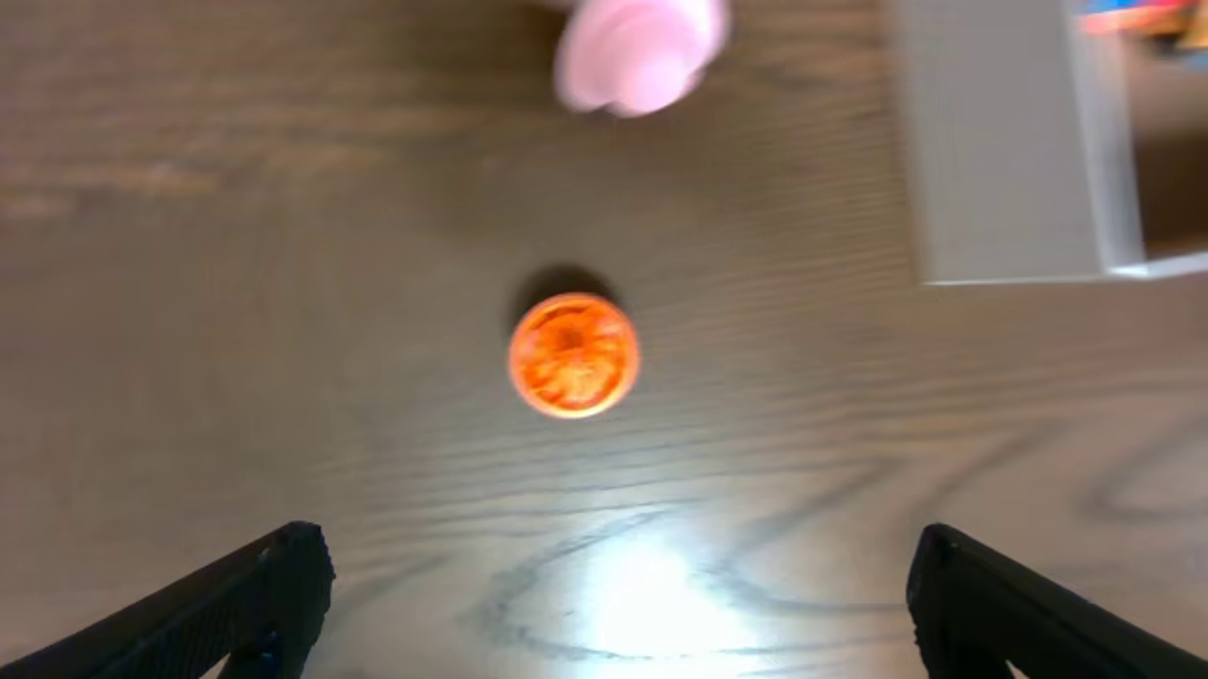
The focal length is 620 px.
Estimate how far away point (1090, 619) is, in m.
0.064
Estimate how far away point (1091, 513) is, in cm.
31.0
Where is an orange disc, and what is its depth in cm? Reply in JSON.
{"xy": [572, 355], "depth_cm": 25.9}
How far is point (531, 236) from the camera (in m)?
0.280
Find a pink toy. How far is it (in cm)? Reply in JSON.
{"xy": [638, 46], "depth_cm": 22.8}
